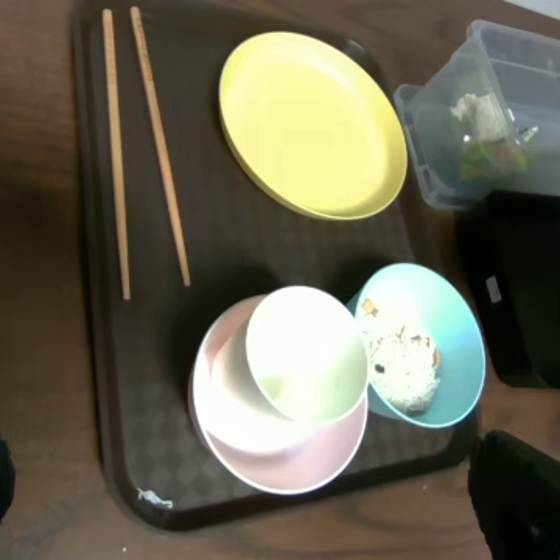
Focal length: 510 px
**Would the gripper have to move left or right to meet the wooden chopstick near (165, 171)?**
Left.

**From the tips of the fingers, how far forward along the approach axis is the light blue bowl near (408, 290)?**
11.6 inches.

**Need to align with the pink dish near (290, 469): what's my horizontal and vertical correction?**
1.3 inches to the right / 6.6 inches down.

**The wooden chopstick near (165, 171) — depth?**
14.7 inches.

**With depth held fixed, what translation aligns the gripper with the plate near (311, 122)?**
2.6 inches to the right / 0.1 inches up.

